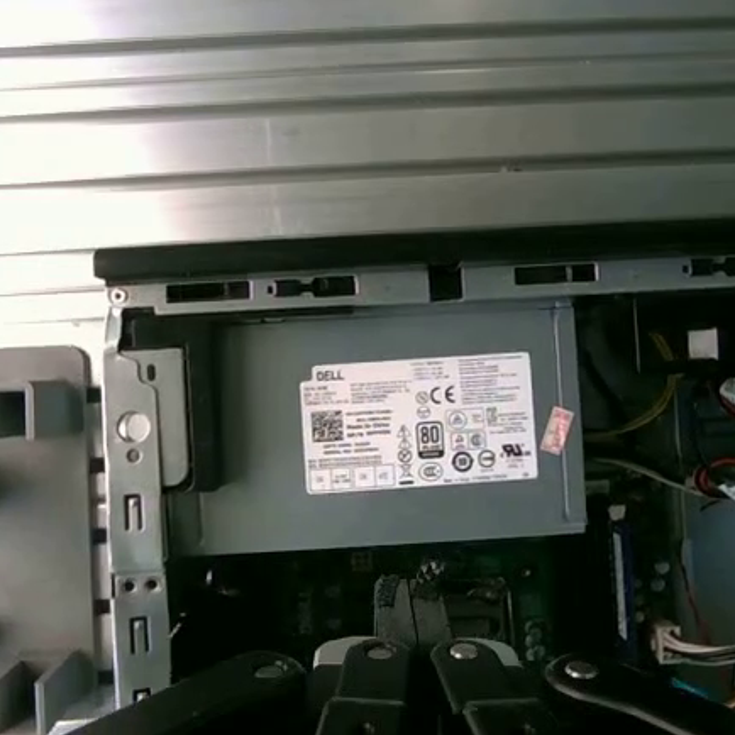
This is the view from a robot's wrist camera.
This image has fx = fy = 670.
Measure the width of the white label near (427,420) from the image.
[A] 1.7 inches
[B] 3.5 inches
A
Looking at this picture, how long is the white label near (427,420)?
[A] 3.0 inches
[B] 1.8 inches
A
